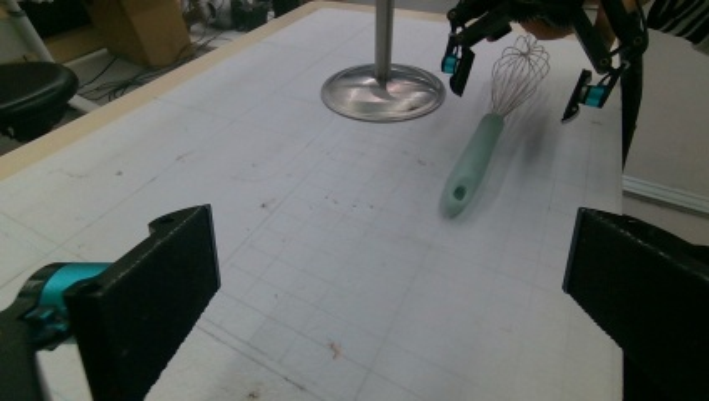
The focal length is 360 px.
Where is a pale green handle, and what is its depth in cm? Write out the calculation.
Position in the image: (465, 176)
Edges: (459, 158), (484, 171)
Size in pixels = √((484 − 459)² + (171 − 158)²) = 28 px
Actual size ≈ 2.3 cm
Depth = focal length × actual size / size in pixels = 360 × 2.3 / 28 = 29.6 cm
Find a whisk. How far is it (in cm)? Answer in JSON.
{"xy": [520, 69], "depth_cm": 47.7}
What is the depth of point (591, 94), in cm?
27.3
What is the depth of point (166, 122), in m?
0.409
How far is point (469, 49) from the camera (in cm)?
32.4
